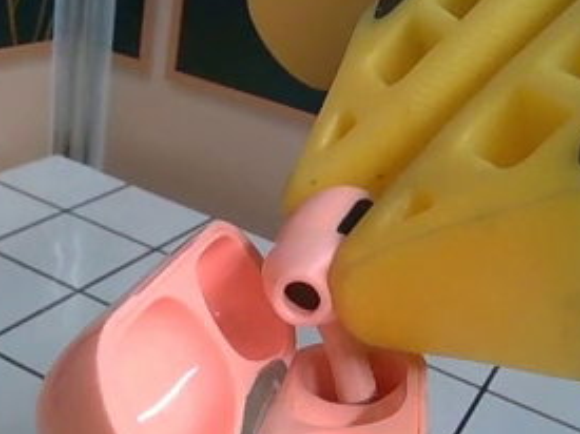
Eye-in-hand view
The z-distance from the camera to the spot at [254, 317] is 109 millimetres.
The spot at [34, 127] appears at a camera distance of 868 millimetres.
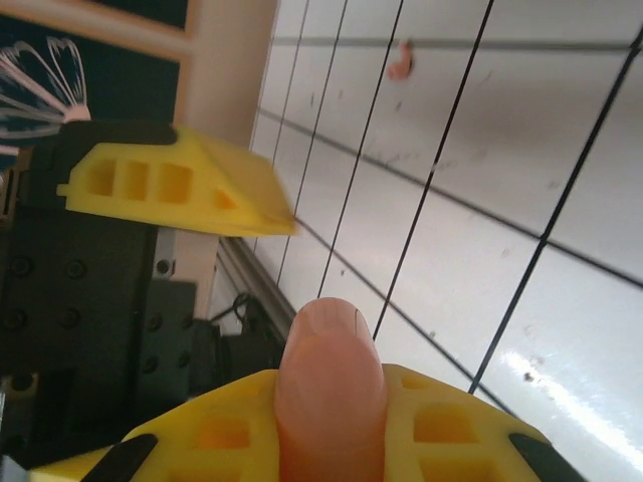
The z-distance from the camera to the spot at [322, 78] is 449 millimetres.
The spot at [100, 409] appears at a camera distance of 134 millimetres.
